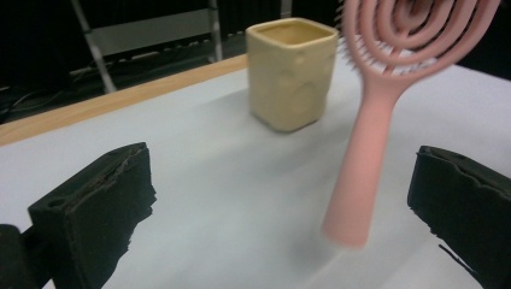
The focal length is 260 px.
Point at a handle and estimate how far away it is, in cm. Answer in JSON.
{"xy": [346, 222], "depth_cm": 15.7}
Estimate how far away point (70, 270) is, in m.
0.056
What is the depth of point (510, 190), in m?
0.061
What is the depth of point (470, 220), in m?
0.068
